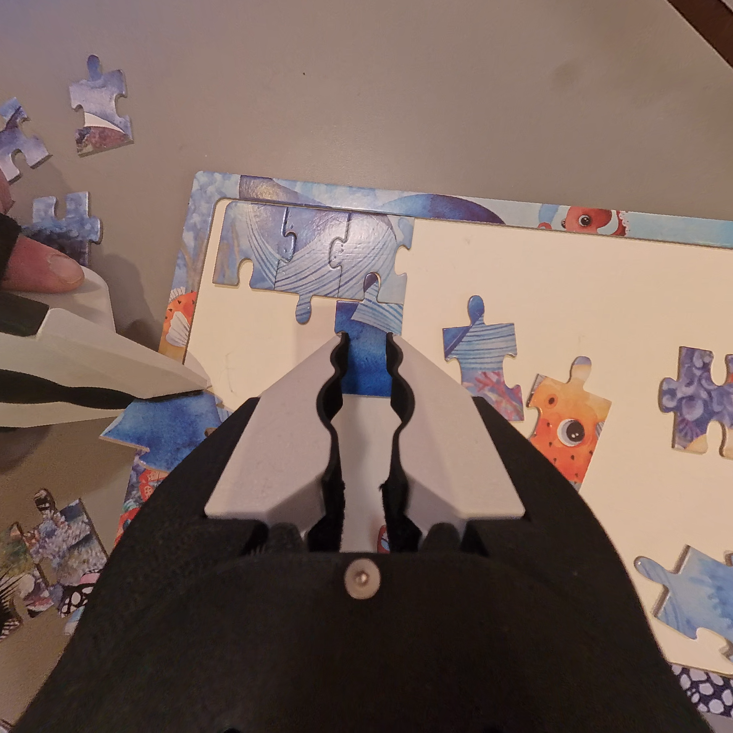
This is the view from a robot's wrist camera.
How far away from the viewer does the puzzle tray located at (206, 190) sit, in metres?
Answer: The camera is 0.171 m from the puzzle tray located at (206, 190).
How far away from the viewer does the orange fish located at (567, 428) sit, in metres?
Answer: The camera is 0.145 m from the orange fish located at (567, 428).
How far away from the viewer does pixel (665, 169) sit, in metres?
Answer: The camera is 0.153 m from pixel (665, 169).
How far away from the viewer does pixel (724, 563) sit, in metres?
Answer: The camera is 0.134 m from pixel (724, 563).
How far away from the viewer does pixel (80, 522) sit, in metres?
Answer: The camera is 0.158 m from pixel (80, 522).
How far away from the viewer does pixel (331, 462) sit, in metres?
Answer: The camera is 0.073 m from pixel (331, 462).
